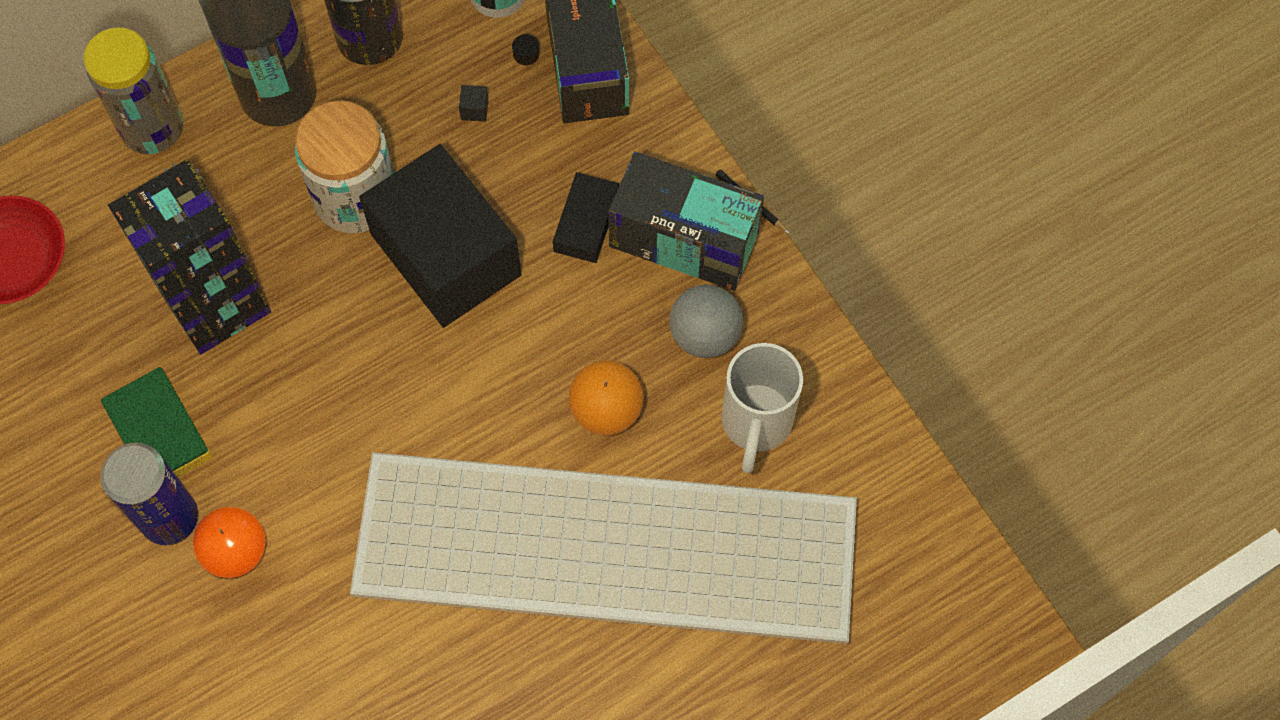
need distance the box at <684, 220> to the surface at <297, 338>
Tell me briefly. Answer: Just about 0.37 m.
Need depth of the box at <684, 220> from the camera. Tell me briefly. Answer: Estimated at 1.65 m.
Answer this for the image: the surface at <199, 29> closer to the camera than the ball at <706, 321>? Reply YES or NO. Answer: NO.
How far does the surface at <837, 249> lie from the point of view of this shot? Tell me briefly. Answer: The surface at <837, 249> sits about 2.42 m away.
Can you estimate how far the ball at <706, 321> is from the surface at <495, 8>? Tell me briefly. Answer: Straight line: 0.41 m.
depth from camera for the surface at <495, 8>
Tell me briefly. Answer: Around 1.81 m.
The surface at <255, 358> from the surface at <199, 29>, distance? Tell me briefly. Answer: Around 0.73 m, point to point.
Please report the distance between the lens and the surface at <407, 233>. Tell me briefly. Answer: It's 1.64 m away.
